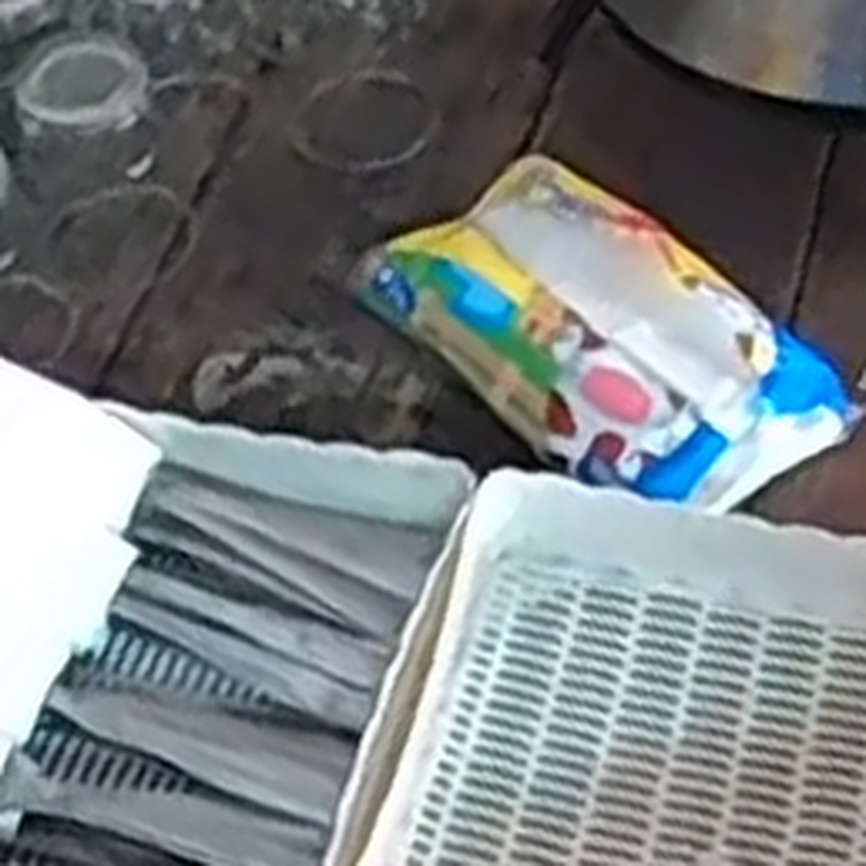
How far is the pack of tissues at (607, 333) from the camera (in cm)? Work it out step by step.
Opposite edges: (437, 222), (765, 491)
Real size ≈ 16.8 cm
Size in the image = √((765 - 437)² + (491 - 222)²) = 424 px
Focal length ≈ 2040 px
Depth = focal length × real size / size in the image = 2040 × 16.8 / 424 = 80.8 cm
